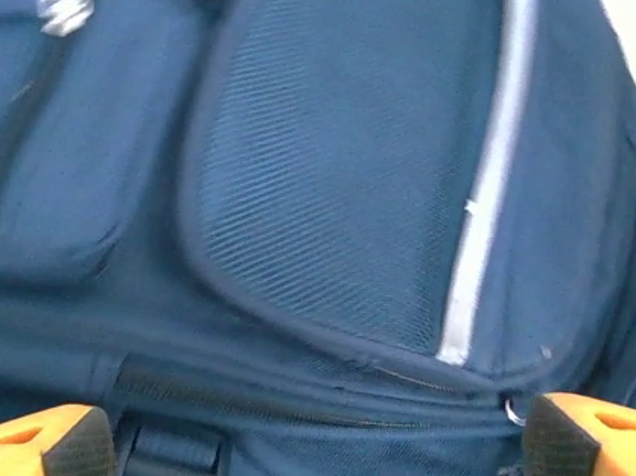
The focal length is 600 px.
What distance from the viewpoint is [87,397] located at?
0.541 ft

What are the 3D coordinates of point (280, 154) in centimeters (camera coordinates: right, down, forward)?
(-1.2, -2.6, 18.8)

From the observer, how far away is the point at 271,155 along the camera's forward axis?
0.186 meters

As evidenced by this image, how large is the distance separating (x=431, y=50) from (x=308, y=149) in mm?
76

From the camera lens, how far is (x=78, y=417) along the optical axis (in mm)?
86

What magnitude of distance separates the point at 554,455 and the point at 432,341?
0.326 feet

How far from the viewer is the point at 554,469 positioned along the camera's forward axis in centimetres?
8.6

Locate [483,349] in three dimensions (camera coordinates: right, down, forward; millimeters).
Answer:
(53, 35, 192)

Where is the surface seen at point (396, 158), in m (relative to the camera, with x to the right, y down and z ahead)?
(0.027, -0.027, 0.206)

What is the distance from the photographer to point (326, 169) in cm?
19.3

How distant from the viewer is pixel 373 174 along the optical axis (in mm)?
200

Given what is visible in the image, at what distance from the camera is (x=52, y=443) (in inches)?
3.06

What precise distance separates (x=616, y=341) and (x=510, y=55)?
120 millimetres

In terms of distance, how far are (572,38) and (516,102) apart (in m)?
0.055

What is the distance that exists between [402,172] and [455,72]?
5.6 centimetres

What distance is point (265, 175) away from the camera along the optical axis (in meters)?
0.183

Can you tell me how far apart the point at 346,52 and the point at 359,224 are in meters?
0.067

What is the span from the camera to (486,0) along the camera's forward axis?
0.253 m
